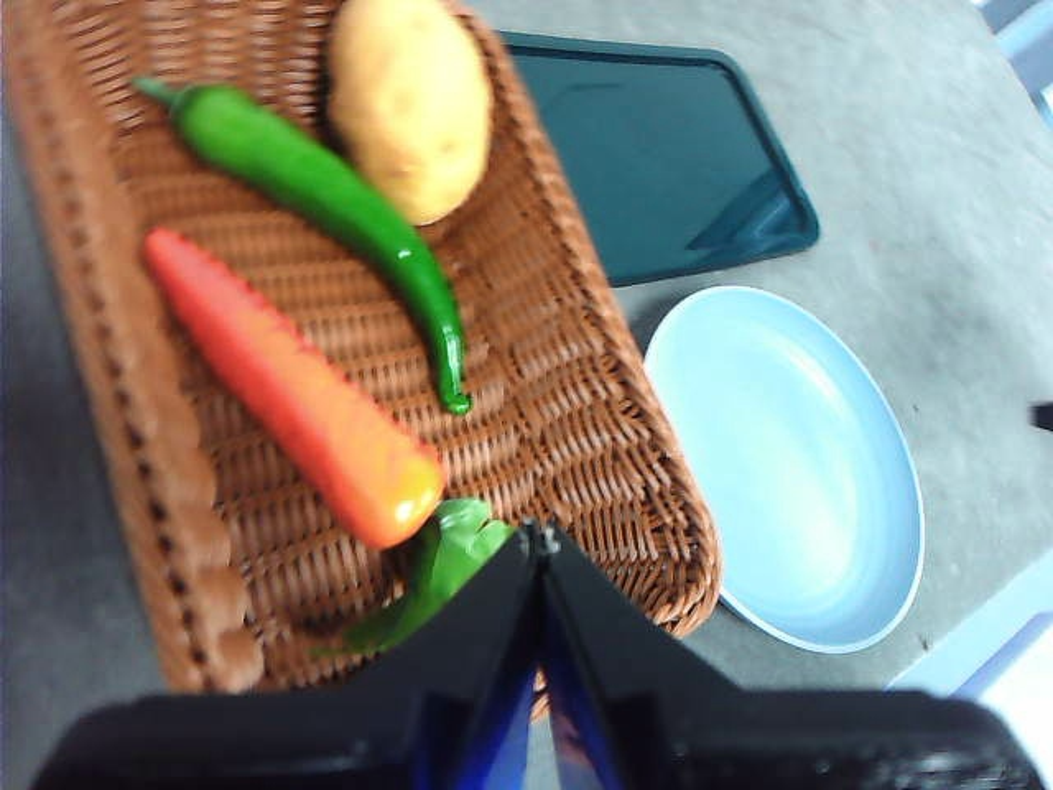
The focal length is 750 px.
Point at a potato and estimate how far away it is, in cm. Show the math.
Location: (412, 99)
Edges: (328, 112), (491, 112)
Apparent span = 491 - 328 = 163 px
True span ≈ 6.7 cm
Depth = focal length * true span / apparent span = 750 * 6.7 / 163 = 30.8 cm
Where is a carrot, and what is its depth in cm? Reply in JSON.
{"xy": [278, 387], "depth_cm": 25.4}
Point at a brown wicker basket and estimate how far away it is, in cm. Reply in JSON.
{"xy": [115, 377], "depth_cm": 21.0}
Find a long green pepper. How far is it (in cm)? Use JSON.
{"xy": [336, 198], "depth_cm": 29.1}
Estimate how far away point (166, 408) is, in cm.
22.8
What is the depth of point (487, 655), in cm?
8.6
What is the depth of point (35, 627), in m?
0.228
